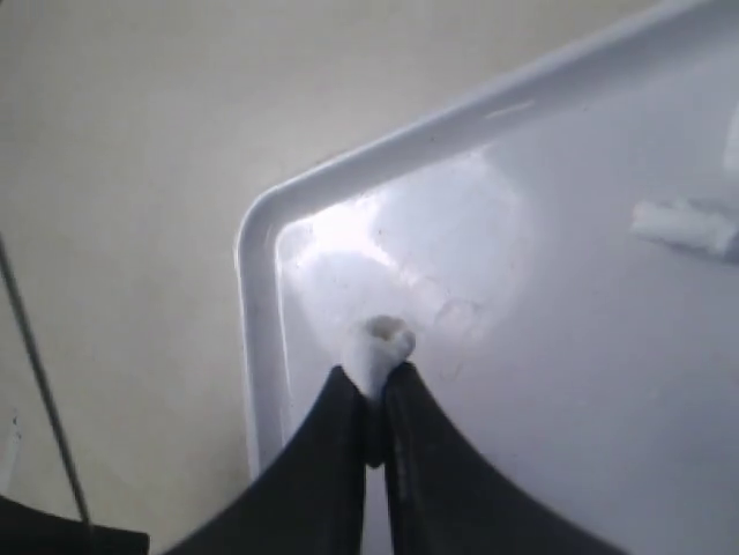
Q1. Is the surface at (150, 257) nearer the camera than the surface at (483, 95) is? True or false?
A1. false

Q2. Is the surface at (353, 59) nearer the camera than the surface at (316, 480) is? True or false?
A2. false

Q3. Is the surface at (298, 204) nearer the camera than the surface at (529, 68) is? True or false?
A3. false

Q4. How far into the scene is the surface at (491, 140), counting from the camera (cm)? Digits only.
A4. 21.5

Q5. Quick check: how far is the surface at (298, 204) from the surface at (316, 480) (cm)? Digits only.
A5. 20.1

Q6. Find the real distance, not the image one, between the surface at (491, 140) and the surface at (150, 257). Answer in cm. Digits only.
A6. 22.3

